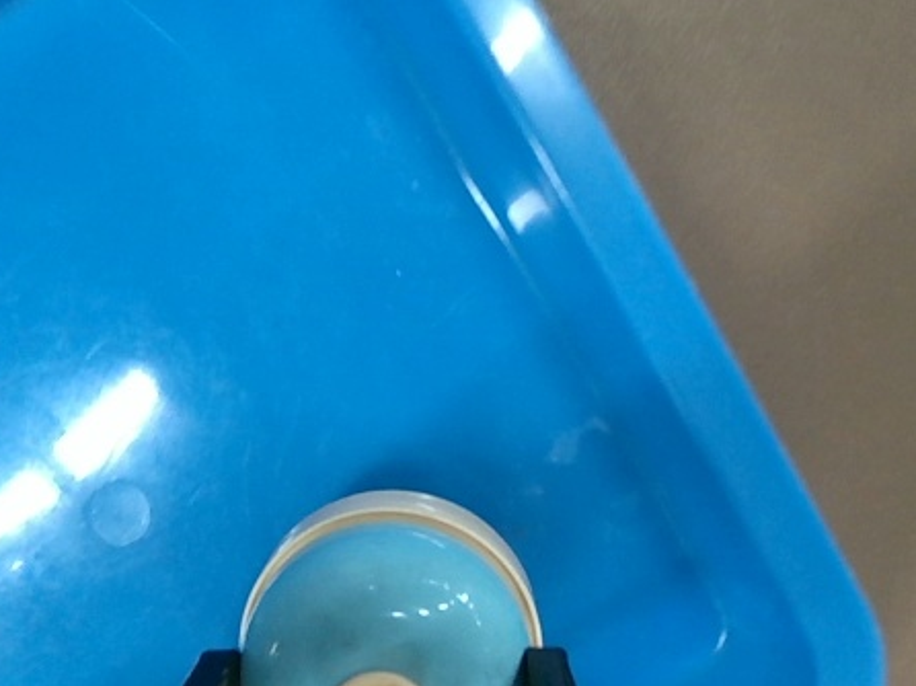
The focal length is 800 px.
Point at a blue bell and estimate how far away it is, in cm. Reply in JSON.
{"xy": [385, 676], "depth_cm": 13.7}
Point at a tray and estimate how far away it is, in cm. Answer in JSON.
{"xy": [83, 268], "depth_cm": 18.4}
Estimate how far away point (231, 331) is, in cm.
18.6
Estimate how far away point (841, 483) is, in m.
0.193
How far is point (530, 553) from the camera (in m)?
0.193
